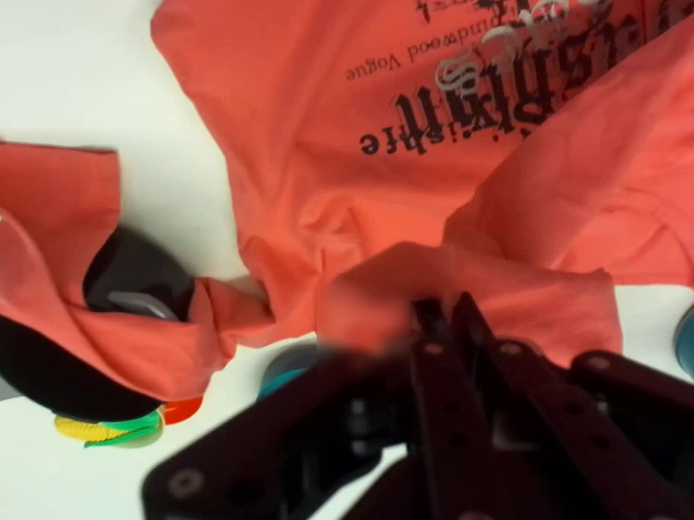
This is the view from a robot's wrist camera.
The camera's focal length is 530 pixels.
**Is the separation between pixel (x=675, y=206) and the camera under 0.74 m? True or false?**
true

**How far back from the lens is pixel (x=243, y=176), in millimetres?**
roughly 327 mm

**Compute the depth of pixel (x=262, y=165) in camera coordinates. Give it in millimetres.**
roughly 325 mm

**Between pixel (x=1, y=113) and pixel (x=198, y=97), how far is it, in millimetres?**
roughly 125 mm

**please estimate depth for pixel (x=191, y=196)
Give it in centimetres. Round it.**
roughly 35 cm

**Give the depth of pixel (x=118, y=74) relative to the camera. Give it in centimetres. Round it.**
roughly 30 cm

